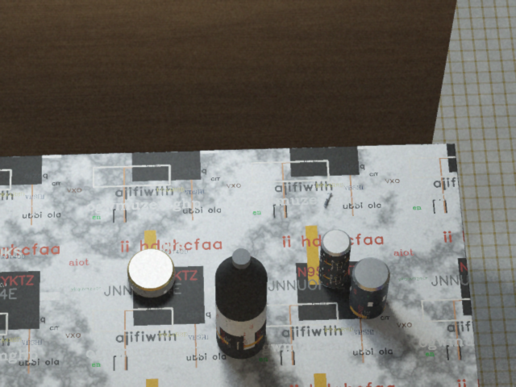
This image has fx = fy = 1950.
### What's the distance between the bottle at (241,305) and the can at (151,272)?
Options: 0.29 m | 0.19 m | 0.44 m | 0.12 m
0.29 m

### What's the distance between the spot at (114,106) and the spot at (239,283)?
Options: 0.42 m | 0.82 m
0.82 m

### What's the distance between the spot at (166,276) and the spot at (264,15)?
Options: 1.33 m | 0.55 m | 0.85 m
0.55 m

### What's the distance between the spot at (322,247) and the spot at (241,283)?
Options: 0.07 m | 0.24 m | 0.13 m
0.24 m

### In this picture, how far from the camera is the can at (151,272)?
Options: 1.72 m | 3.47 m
3.47 m

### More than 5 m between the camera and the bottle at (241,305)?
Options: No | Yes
No

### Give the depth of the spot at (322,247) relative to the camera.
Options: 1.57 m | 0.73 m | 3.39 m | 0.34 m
3.39 m

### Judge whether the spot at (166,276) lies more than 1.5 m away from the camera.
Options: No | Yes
Yes

